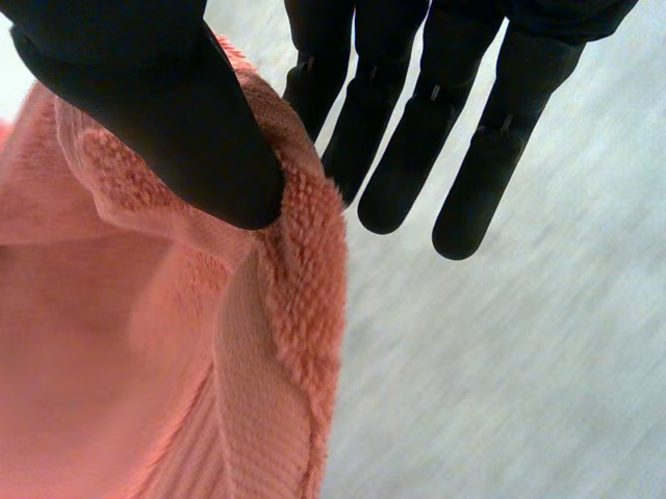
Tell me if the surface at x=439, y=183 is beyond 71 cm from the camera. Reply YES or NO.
NO.
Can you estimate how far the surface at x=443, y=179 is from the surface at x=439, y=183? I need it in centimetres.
About 0.8 cm.
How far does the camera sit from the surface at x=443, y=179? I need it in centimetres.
About 53.9 cm.
